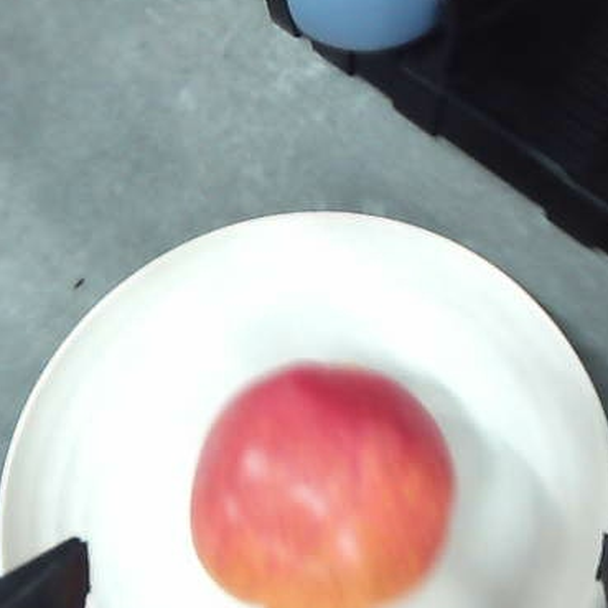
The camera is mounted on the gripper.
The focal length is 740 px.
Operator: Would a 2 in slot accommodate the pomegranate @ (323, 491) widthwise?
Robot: No.
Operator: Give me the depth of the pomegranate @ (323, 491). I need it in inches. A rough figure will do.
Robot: 7 in.
